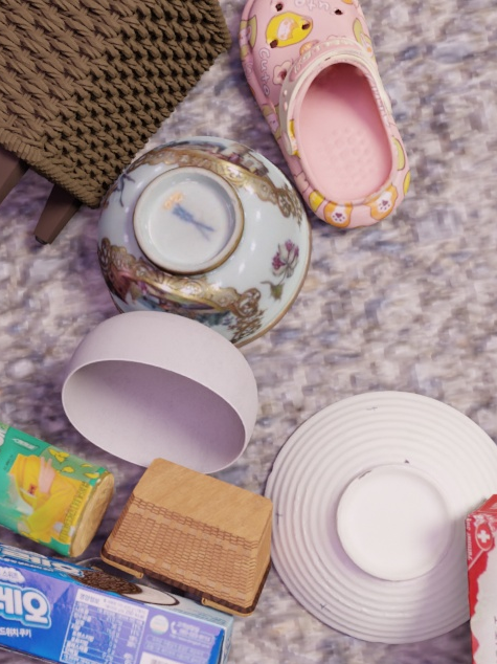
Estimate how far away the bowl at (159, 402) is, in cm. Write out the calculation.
Endpoints: (61, 394), (258, 394)
Actual span ≈ 13.4 cm
Span in the image = 258 - 61 = 197 px
Focal length ≈ 960 px
Depth = focal length * actual span / span in the image = 960 * 13.4 / 197 = 65.3 cm
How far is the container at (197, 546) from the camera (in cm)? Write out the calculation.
Endpoints: (121, 512), (269, 569)
Actual span ≈ 10.9 cm
Span in the image = sqrt((269 - 121)^2 + (569 - 512)^2) = 159 px
Depth = focal length * actual span / span in the image = 960 * 10.9 / 159 = 65.8 cm
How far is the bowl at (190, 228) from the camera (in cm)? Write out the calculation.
Endpoints: (97, 240), (311, 240)
Actual span ≈ 14.9 cm
Span in the image = 311 - 97 = 214 px
Depth = focal length * actual span / span in the image = 960 * 14.9 / 214 = 66.8 cm
